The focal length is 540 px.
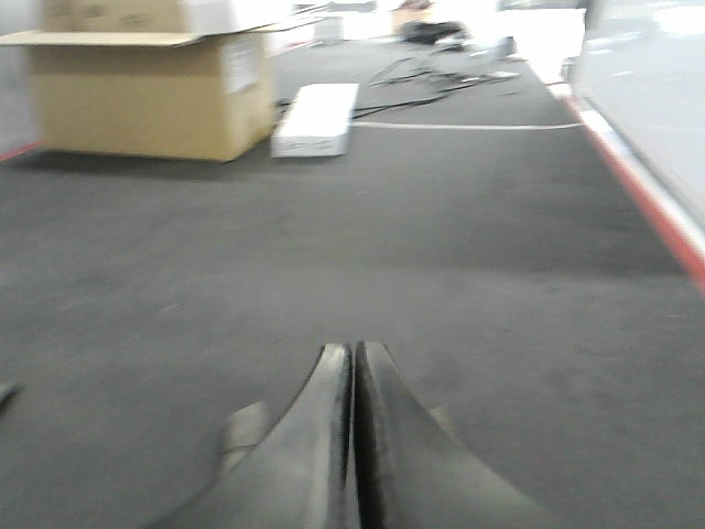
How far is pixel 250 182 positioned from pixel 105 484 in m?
0.67

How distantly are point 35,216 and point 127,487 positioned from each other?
2.082 feet

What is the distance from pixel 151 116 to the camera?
3.650 feet

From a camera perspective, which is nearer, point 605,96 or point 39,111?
point 39,111

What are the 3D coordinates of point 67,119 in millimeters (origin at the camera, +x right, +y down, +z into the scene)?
(-603, -270, 1162)

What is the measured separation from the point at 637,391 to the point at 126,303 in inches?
21.36

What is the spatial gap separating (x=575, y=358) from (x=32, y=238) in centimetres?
75.4

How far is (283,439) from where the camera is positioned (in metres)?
0.08

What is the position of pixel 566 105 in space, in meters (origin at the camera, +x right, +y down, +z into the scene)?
(0.590, -0.390, 1.507)

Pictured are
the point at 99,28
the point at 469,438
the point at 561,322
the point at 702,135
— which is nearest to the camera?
the point at 469,438

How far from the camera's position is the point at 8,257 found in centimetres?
75.6

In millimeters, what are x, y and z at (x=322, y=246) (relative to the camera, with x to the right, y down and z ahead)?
(-42, -1, 764)

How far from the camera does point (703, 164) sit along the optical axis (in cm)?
78.8

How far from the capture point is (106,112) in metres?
1.13

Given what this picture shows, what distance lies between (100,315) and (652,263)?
0.67m

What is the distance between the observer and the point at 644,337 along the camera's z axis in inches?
21.89

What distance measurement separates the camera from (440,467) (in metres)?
0.07

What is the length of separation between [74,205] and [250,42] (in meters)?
0.49

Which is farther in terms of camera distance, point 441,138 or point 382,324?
point 441,138

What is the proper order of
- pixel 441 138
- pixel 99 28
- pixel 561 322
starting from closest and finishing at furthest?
pixel 561 322, pixel 99 28, pixel 441 138

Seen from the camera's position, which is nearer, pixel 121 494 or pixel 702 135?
pixel 121 494

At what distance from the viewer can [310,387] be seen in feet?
0.33

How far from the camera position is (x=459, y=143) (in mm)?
1203
